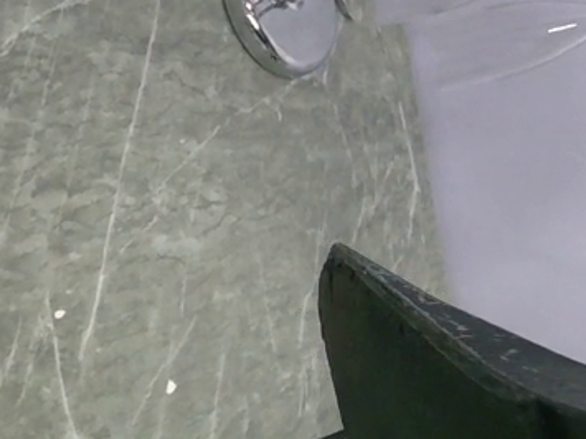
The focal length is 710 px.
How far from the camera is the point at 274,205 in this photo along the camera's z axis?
2.042 feet

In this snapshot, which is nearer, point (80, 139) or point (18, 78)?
point (18, 78)

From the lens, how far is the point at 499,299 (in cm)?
86.1

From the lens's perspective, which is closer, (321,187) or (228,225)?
(228,225)

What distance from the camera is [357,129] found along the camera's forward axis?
746 millimetres

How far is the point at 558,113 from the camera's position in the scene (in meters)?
0.82

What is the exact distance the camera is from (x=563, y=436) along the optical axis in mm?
71

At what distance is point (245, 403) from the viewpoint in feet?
1.84

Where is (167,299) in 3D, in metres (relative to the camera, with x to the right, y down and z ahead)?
(-0.091, 0.058, 0.511)

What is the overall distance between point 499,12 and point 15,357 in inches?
26.23

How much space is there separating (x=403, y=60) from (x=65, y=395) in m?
0.57

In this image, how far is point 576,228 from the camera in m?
0.81

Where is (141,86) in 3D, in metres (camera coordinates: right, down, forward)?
(-0.113, -0.098, 0.515)

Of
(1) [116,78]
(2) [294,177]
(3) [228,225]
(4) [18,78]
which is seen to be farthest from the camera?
(2) [294,177]

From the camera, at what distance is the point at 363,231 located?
2.386 ft

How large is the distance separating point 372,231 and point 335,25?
0.21 meters

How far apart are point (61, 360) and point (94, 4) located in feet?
0.82

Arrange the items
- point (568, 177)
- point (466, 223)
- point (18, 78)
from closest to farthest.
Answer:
1. point (18, 78)
2. point (568, 177)
3. point (466, 223)

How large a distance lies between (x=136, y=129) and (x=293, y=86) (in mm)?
205

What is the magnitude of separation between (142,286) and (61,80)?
15.3 cm

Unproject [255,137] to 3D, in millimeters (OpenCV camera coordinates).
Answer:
(-34, -70, 613)

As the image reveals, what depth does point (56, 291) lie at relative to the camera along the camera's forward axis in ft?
1.43

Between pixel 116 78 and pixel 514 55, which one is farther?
pixel 514 55
